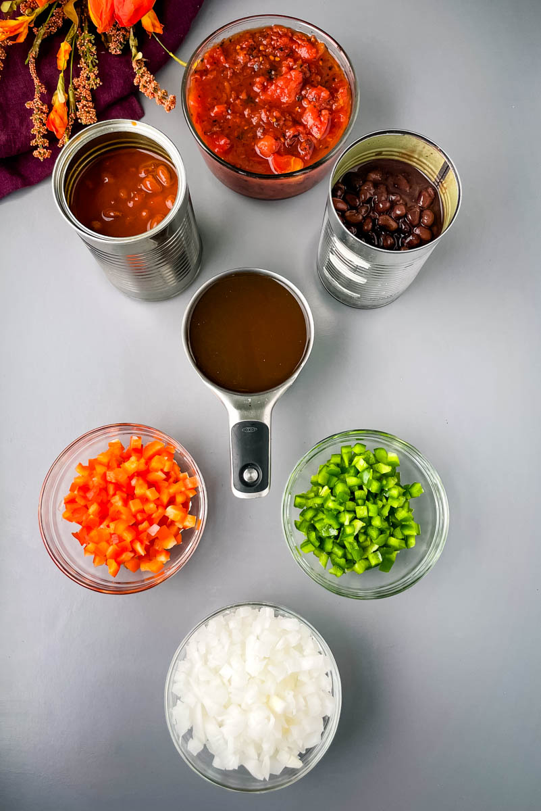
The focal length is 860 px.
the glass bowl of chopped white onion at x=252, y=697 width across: 12 centimetres
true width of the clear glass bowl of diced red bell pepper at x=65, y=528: 11 centimetres
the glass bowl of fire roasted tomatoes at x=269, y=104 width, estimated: 11 centimetres
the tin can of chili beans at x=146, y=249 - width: 7 centimetres
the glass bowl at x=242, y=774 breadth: 12 centimetres
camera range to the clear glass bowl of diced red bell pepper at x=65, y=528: 57 centimetres
